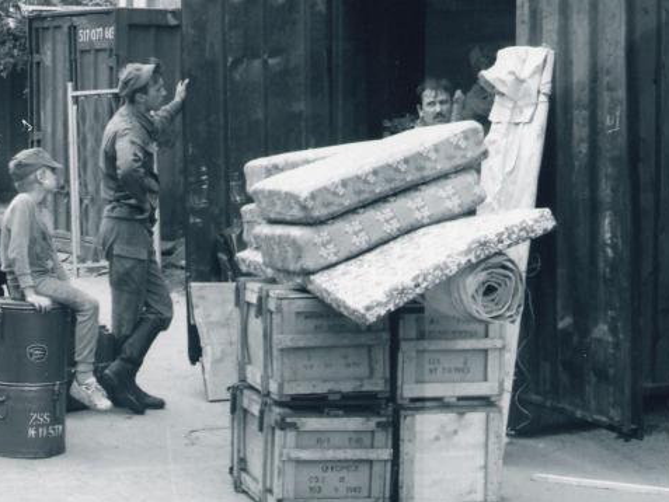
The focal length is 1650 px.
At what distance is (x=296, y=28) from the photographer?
11.7m

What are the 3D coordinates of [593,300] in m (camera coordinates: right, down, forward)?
(1.37, 0.26, 8.80)

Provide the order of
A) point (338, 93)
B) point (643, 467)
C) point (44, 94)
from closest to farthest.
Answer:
point (643, 467) → point (338, 93) → point (44, 94)

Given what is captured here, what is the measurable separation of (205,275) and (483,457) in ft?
13.0

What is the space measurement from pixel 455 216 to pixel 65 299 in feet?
9.41

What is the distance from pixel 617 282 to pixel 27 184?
3.41 metres

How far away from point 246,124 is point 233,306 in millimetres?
1635

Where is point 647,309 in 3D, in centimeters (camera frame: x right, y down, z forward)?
(174, 33, 933)

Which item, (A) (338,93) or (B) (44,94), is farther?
(B) (44,94)

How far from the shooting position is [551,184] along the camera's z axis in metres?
9.09

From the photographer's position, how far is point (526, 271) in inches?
356

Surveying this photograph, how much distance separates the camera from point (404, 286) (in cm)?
700

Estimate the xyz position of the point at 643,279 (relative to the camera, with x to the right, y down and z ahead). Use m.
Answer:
(1.71, 0.16, 9.30)

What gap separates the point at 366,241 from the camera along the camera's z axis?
7.43 meters

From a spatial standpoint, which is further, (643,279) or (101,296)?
(101,296)

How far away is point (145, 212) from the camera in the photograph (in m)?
9.89

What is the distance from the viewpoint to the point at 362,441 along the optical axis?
7.57 metres

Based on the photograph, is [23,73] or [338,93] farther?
[23,73]

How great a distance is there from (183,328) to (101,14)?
4.59 metres

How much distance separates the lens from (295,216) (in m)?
7.43

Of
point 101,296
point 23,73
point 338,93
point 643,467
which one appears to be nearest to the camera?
point 643,467

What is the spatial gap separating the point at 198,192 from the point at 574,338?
3365mm

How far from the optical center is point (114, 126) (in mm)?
9966
